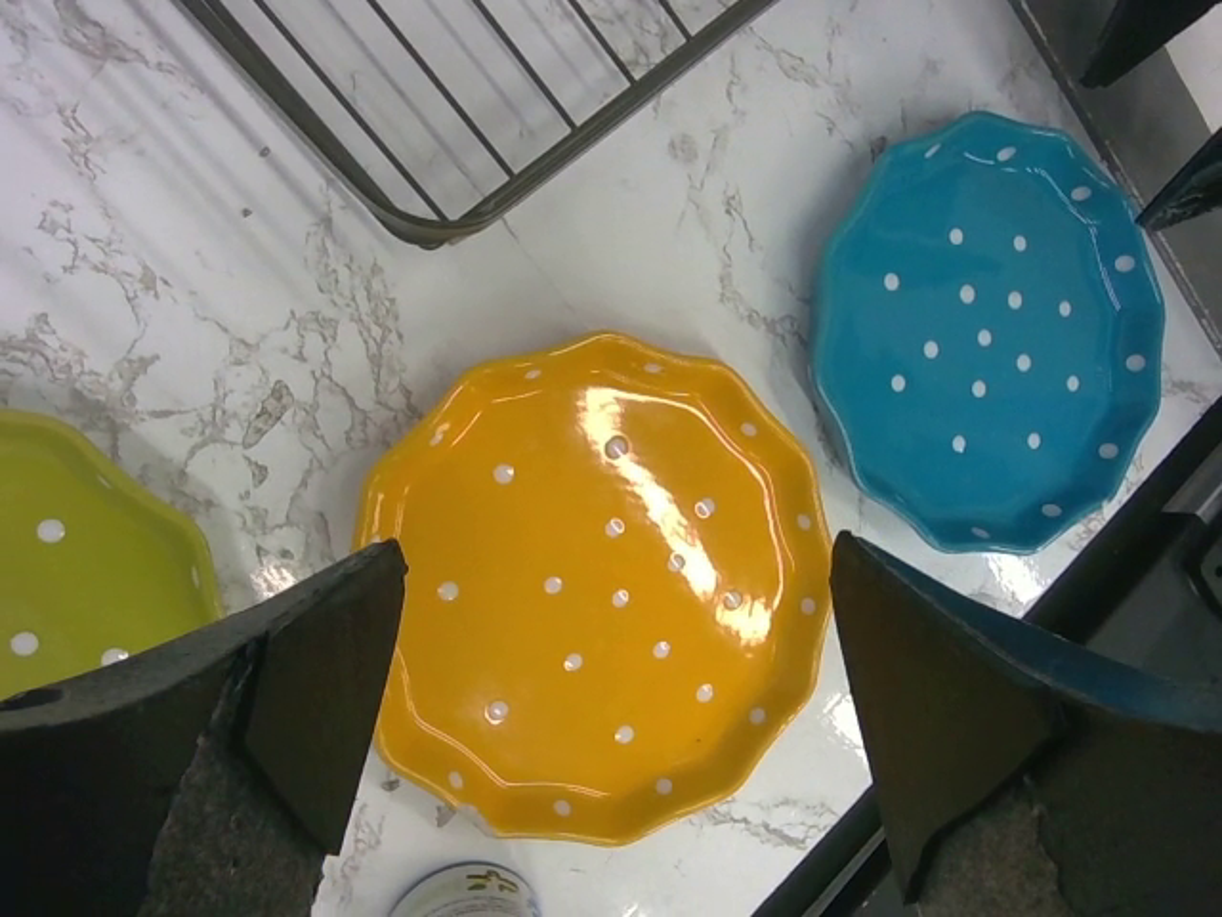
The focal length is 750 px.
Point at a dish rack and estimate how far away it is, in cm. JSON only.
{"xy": [443, 106], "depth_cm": 28.1}
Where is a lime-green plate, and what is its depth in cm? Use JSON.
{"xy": [107, 577], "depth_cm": 24.6}
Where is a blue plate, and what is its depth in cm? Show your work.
Position in the image: (986, 354)
Edge pixels: (973, 549), (1003, 118)
Size in pixels = √((1003 − 973)² + (549 − 118)²) = 432 px
Physical size ≈ 19.1 cm
Distance from the camera = focal length × physical size ÷ size in pixels = 750 × 19.1 ÷ 432 = 33.2 cm
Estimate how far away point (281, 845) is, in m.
0.10
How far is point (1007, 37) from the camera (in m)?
0.36
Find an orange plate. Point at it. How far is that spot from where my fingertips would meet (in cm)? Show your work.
Where the fingertips would meet: pixel (613, 554), depth ≈ 14.9 cm
Orange plate: pixel (604, 514), depth ≈ 29.7 cm
Ahead = object depth − fingertip depth = 29.7 − 14.9 = 14.8 cm
Right of the fingertips ≈ -0.5 cm
Down from the fingertips ≈ 0.3 cm
Distance = √(ahead² + right² + down²) = √(14.8² + (-0.5)² + 0.3²) = 14.8 cm
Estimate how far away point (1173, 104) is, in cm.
36.4
